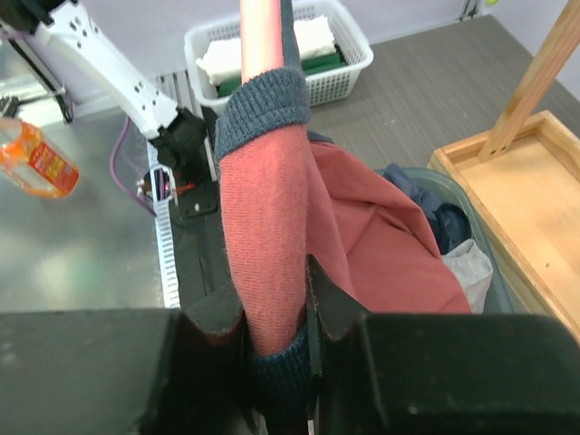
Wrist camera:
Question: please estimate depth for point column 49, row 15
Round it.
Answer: Somewhere near 0.43m.

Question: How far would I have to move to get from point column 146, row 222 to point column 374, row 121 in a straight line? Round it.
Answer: Estimated: 0.49m.

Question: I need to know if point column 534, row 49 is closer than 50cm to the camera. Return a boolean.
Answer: false

